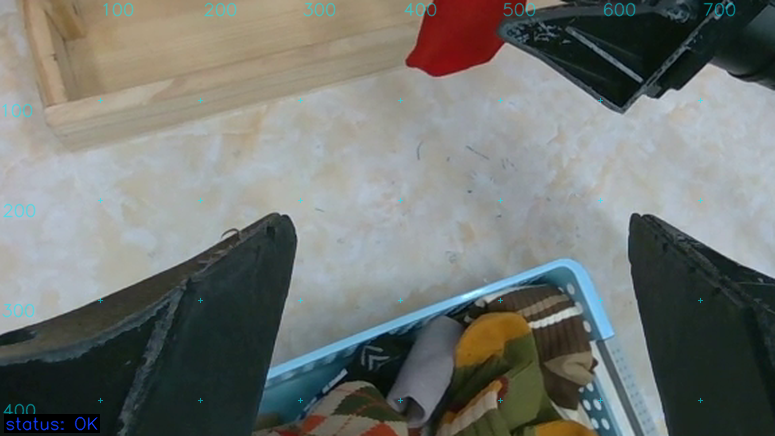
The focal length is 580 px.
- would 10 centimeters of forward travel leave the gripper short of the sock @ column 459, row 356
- No.
